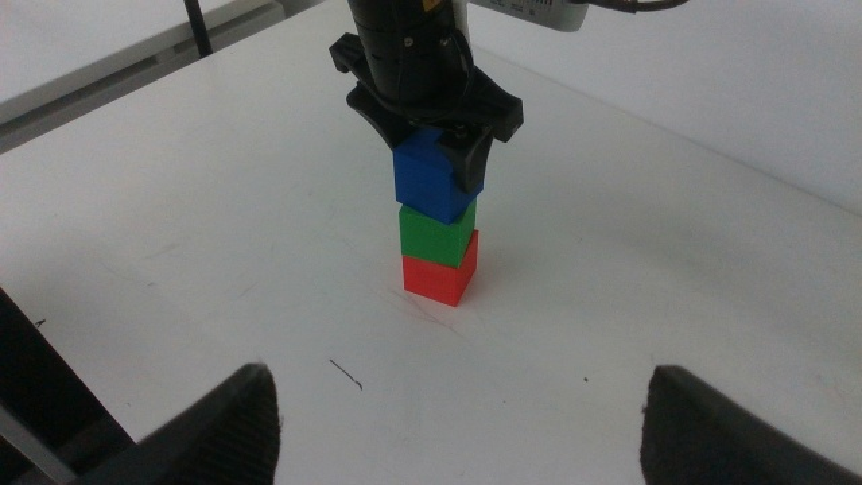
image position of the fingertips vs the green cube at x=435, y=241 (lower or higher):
lower
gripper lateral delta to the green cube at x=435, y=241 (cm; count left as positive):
+0.5
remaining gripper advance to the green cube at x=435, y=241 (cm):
33.9
